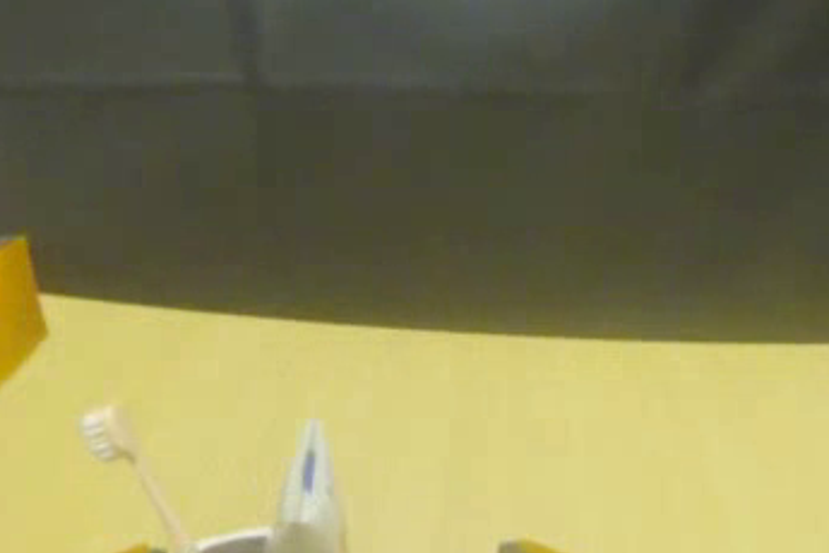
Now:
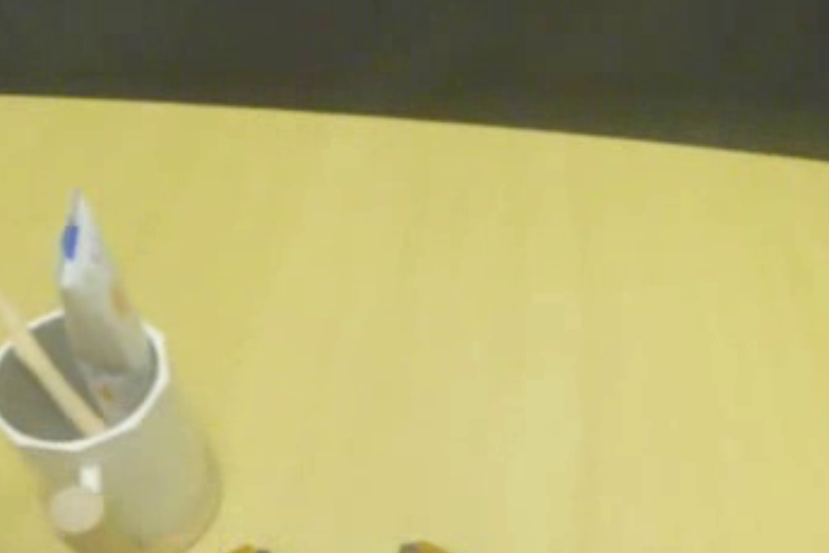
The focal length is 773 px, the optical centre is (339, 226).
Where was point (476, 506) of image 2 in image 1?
out of view
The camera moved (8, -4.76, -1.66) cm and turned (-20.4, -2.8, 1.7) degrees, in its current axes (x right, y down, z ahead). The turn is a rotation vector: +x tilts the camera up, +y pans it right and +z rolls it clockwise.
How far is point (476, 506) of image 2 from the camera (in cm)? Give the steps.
Match in image 1: out of view, so can't triangulate
Estimated depth: about 35.5 cm
